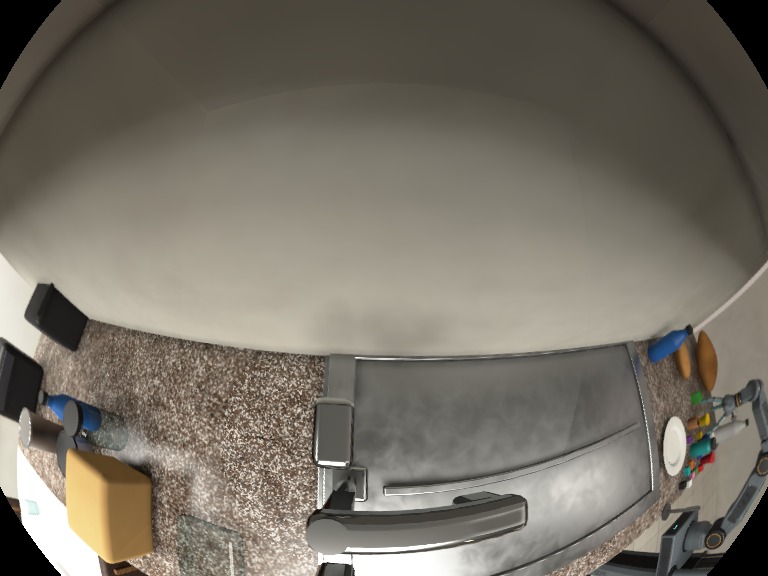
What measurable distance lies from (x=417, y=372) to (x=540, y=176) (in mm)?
479

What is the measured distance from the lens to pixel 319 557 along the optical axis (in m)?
0.308

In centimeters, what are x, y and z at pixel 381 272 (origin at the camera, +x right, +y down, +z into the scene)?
(-0.3, -1.9, 32.4)

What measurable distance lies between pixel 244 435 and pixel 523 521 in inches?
21.22

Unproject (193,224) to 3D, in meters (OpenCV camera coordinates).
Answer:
(-0.224, -0.075, 0.243)

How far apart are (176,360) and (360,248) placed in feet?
2.012

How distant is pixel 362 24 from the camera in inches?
4.17

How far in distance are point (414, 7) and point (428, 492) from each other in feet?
2.151

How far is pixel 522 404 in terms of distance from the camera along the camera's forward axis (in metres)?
0.530

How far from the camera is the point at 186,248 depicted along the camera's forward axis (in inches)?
10.82

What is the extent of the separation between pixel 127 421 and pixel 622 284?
1.193 metres

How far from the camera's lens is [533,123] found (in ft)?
0.520

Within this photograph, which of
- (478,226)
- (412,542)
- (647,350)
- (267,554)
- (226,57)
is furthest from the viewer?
(647,350)

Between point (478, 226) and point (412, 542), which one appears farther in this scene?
point (478, 226)

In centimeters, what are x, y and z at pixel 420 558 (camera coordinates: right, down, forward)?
(7.4, 55.0, 32.0)

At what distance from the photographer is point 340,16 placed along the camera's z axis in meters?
0.100

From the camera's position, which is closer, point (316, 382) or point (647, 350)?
point (316, 382)

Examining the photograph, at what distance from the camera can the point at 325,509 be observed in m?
0.166

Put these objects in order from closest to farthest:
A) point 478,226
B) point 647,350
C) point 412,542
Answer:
point 412,542 < point 478,226 < point 647,350

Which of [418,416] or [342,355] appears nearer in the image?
[418,416]

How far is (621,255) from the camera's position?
281 mm

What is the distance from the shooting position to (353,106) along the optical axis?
0.159 m

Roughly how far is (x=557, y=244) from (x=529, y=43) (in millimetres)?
237
